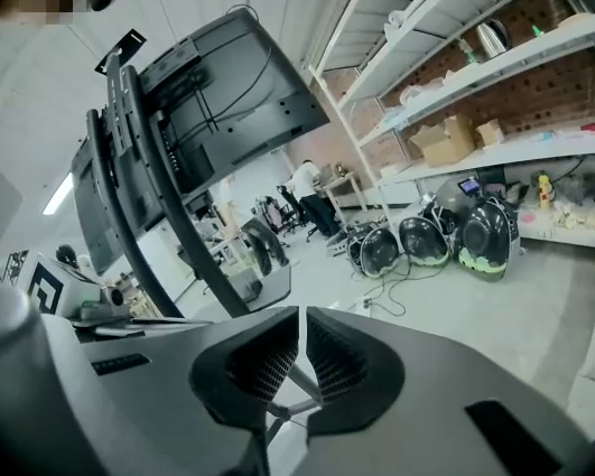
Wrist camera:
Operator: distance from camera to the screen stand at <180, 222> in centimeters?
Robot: 36.2 centimeters
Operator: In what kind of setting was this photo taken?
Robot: The photo was taken indoors, in a workshop or laboratory with shelving and equipment.
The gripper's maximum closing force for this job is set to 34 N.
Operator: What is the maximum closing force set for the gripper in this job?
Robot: 34 N
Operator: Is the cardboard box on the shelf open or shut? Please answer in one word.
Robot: Open
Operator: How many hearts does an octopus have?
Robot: An octopus has three hearts.
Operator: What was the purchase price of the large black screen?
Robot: The photo cannot show its price.
